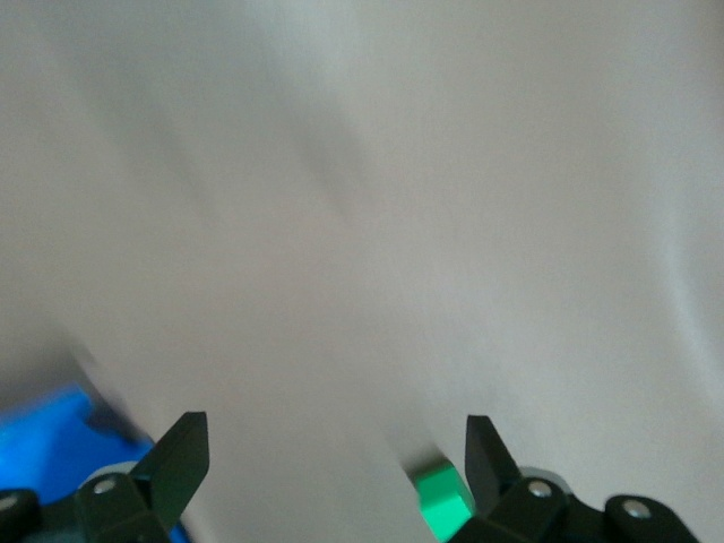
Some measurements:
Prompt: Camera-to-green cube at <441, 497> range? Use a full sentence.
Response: The range from the camera to the green cube at <441, 497> is 34.3 cm.

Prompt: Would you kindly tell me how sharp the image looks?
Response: Rather blurry in places

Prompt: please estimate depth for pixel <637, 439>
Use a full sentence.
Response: From the viewpoint of this photo, pixel <637, 439> is 36.1 cm away.

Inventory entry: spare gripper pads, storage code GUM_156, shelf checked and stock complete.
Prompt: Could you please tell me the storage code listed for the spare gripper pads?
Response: The storage code listed is GUM_156.

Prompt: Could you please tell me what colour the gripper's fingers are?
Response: Black

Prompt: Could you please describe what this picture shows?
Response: It shows a close view of a plain greyish-beige surface, with two black gripper fingers at the bottom edge, a blue object at the lower left and a small green block beside the right finger.

